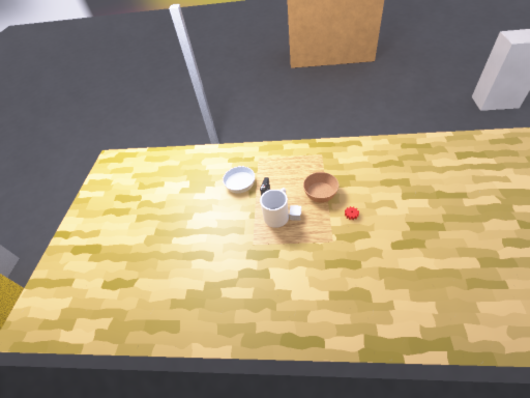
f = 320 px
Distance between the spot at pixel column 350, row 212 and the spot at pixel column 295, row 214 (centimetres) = 18.3
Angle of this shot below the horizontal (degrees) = 49
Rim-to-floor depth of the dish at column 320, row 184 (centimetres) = 4.0
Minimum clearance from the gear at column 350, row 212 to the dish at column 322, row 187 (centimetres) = 6.0
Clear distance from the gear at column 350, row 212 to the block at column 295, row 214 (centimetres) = 14.6
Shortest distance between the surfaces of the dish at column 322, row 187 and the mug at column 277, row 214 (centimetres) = 6.4
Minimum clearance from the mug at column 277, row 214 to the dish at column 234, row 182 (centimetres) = 11.8
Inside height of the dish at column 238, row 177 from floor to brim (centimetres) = 2.5
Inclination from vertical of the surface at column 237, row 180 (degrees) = 90
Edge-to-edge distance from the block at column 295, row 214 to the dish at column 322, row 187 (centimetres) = 4.9
